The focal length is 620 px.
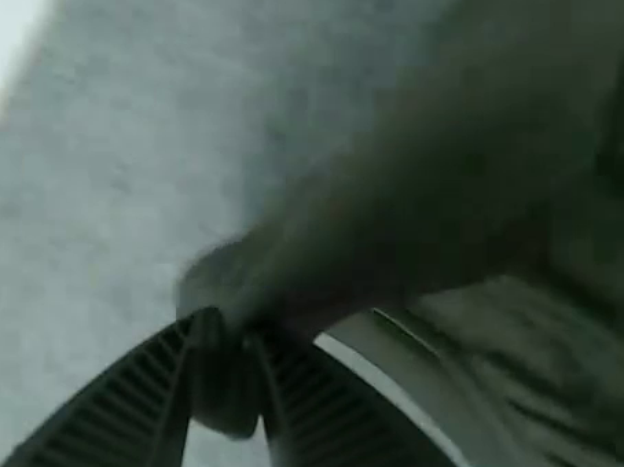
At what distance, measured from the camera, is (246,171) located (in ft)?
0.907

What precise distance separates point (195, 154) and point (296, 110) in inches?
2.09

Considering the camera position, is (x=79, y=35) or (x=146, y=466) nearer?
(x=146, y=466)

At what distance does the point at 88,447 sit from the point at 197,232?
201 mm

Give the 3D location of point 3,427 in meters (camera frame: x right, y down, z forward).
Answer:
(-0.171, 0.108, 0.336)

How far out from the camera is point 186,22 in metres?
0.285

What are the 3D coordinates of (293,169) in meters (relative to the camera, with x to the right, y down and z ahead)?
(-0.008, -0.028, 0.269)

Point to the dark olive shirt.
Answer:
(484, 165)

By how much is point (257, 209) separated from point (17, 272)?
149 mm

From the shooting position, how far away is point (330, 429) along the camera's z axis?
9.5 cm

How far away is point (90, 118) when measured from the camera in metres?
0.307

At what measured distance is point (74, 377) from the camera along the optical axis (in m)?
0.316

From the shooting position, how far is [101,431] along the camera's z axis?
92 millimetres

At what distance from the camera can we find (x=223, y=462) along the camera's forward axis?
286 mm

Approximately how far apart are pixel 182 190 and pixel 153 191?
1.7cm

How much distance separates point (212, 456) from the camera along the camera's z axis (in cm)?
28.8

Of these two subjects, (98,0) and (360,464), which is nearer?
(360,464)

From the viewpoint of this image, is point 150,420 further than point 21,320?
No
